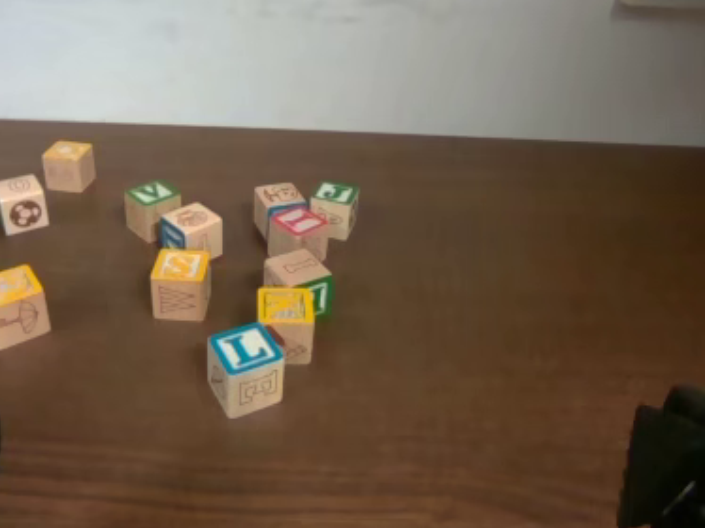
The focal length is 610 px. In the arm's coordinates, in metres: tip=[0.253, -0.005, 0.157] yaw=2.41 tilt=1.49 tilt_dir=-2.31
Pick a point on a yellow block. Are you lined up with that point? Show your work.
Yellow block: at (8, 285)
Going straight down, the gripper lands: below the image
Error right in the image ≈ -0.148 m
Error up in the image ≈ 0.207 m
Image right, in the arm's axes = (cos(yaw), sin(yaw)) = (cos(2.41), sin(2.41)) = (-0.744, 0.668)
Image up, in the arm's axes = (-sin(yaw), cos(yaw)) = (-0.668, -0.744)
Move = error right × image right + error up × image up = -0.148 × (-0.744, 0.668) + 0.207 × (-0.668, -0.744) = (-0.028, -0.253) m
New position = tip + move = (0.253, -0.005) + (-0.028, -0.253) = (0.225, -0.258) m
Length of the move = √((-0.028)² + (-0.253)²) = 0.255 m
Lined up (within 0.02 m)? 0.255 ≥ 0.02, so no
